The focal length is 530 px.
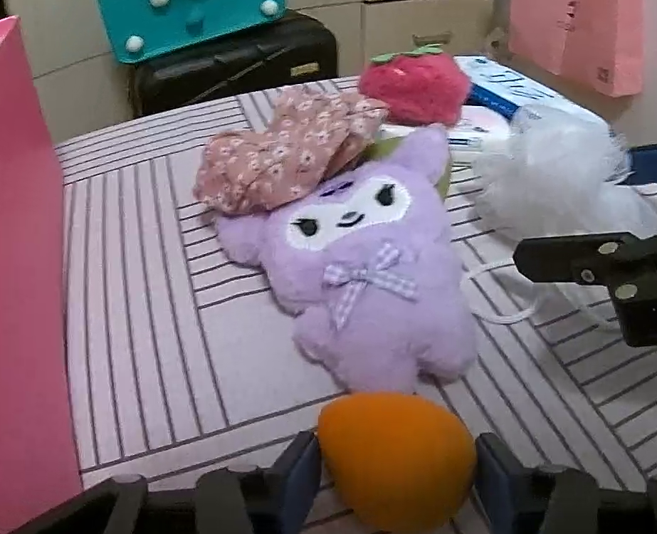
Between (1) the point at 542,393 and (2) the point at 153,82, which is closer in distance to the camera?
(1) the point at 542,393

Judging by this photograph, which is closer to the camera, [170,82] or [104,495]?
[104,495]

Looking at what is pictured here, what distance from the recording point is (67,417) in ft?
0.558

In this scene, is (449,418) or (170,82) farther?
(170,82)

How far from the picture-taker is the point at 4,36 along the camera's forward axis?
0.193 metres

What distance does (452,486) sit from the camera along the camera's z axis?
0.125 m

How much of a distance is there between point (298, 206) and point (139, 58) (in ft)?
2.262

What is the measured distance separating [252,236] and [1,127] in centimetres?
11.5

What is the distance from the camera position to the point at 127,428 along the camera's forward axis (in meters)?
0.173

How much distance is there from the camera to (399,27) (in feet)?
3.516

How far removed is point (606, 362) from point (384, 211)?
0.104m

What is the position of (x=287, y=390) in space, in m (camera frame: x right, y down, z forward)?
(-0.015, 0.043, 0.182)

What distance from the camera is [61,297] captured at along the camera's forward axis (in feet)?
0.710

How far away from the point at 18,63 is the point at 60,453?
0.185 meters

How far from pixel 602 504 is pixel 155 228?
0.750 ft

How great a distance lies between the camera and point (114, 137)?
0.327 m

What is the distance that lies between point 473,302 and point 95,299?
163 millimetres

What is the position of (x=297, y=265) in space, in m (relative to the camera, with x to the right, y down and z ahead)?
(-0.011, -0.001, 0.192)

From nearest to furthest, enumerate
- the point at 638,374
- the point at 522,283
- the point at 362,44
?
the point at 638,374 → the point at 522,283 → the point at 362,44

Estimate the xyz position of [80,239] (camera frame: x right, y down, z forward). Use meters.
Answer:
(-0.127, -0.016, 0.251)

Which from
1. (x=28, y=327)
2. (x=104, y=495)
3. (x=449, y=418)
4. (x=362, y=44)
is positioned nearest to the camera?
(x=104, y=495)

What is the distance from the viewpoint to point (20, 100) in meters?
0.211

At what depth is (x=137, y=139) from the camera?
1.057 ft
